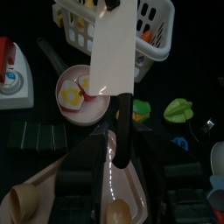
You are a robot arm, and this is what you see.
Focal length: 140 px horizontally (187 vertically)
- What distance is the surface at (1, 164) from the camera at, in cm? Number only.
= 24.1
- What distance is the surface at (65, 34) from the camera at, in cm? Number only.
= 39.3
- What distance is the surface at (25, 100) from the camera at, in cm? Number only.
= 27.4
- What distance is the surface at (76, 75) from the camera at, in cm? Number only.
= 32.3
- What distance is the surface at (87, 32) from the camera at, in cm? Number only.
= 33.0
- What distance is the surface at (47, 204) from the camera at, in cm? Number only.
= 23.5
